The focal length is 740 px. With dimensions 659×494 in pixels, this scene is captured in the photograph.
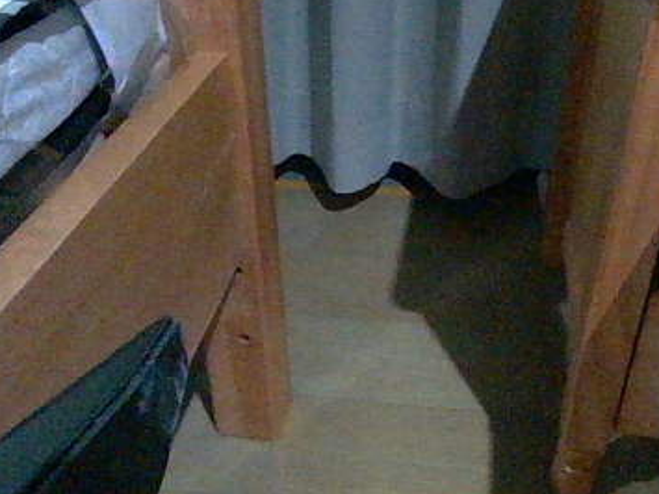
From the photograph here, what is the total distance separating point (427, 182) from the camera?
3.675 ft

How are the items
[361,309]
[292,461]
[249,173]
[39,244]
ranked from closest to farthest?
[39,244] → [249,173] → [292,461] → [361,309]

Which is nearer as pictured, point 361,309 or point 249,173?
point 249,173

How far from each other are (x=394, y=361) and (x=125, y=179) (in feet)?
1.640

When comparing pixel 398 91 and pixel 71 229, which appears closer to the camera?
pixel 71 229

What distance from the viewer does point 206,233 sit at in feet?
1.613

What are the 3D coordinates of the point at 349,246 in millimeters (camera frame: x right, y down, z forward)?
(29, -2, 1004)

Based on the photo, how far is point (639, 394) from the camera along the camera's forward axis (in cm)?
56.1

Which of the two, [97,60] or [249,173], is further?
[249,173]

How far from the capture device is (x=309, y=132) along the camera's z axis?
1.056m

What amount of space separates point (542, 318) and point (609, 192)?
40.0cm

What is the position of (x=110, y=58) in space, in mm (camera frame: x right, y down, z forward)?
(-112, -97, 389)

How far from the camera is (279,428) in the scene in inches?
28.84

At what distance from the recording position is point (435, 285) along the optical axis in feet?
3.021

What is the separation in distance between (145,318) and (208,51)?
0.186 meters

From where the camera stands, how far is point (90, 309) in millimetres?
337

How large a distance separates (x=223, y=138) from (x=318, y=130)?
0.536m

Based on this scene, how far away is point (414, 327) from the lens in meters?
0.853

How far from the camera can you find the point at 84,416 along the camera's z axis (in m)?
0.083

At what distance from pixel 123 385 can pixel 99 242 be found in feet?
0.864

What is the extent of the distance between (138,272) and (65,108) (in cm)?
8.7

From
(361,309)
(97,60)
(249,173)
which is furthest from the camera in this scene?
(361,309)

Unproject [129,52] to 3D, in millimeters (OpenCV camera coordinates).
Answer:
(-108, -105, 409)
